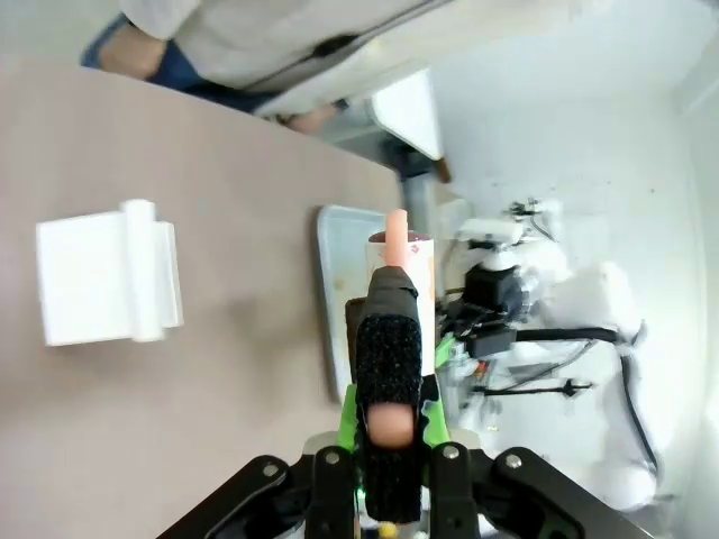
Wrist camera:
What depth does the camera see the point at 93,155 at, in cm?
32.2
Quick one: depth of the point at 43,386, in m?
0.259
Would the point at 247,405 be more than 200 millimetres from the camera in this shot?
yes
